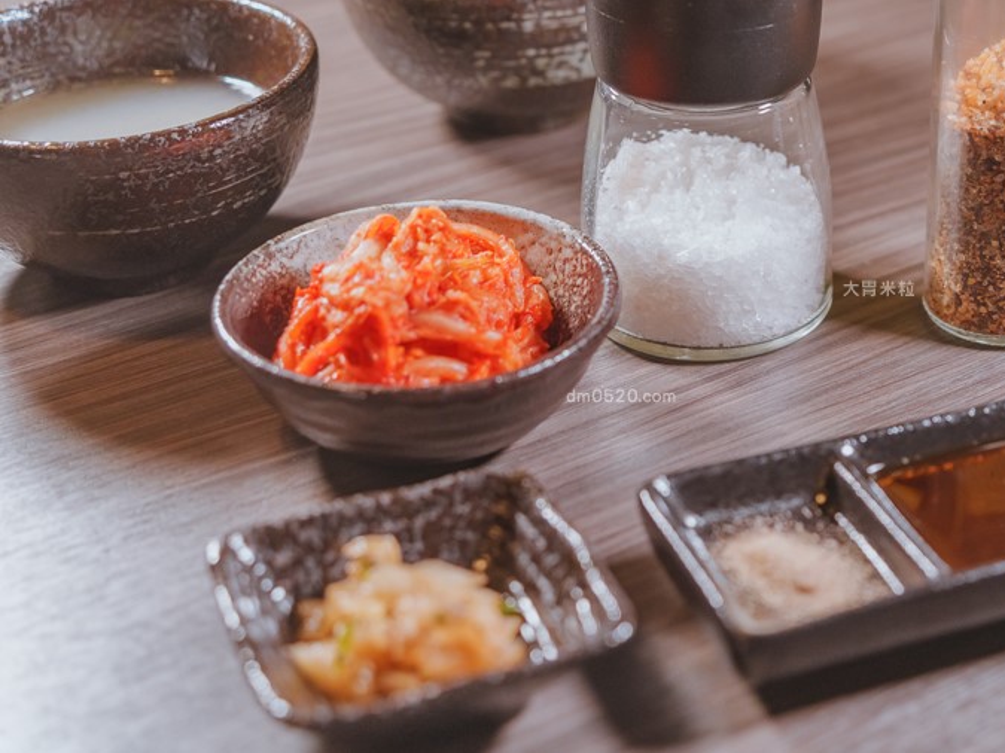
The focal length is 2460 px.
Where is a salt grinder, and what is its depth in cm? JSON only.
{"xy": [707, 85], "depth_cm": 63.8}
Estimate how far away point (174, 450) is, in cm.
63.2
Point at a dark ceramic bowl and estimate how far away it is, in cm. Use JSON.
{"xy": [422, 533], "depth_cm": 57.2}
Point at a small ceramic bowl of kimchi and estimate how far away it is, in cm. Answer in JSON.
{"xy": [417, 326], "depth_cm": 60.5}
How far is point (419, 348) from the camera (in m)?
0.605
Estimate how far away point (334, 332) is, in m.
0.602
